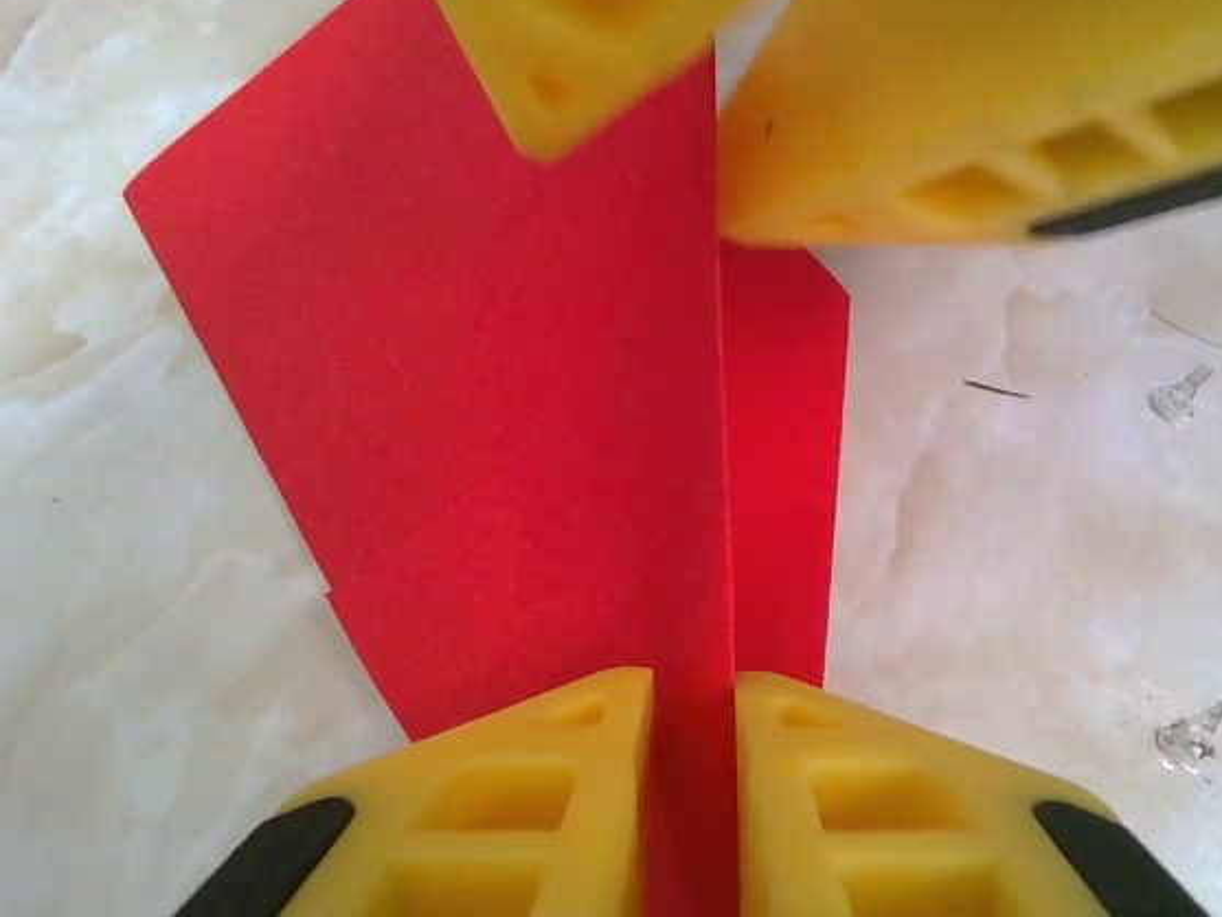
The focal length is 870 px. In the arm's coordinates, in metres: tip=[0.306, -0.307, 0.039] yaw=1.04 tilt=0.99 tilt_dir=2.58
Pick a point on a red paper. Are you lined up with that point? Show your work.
Red paper: at (466, 341)
Going straight down, the gripper lands at: (686, 748)
Gap right in the image ≈ -0.036 m
Gap up in the image ≈ 0.058 m
Image right, in the arm's axes = (cos(yaw), sin(yaw)) = (cos(1.04), sin(1.04)) = (0.506, 0.862)
Image up, in the arm's axes = (-sin(yaw), cos(yaw)) = (-0.862, 0.506)
Move = gap right × image right + gap up × image up = -0.036 × (0.506, 0.862) + 0.058 × (-0.862, 0.506) = (-0.068, -0.002) m
Target = tip + move = (0.306, -0.307) + (-0.068, -0.002) = (0.238, -0.309) m
Length of the move = √((-0.068)² + (-0.002)²) = 0.068 m
Lined up (within 0.02 m)? 0.068 ≥ 0.02, so no
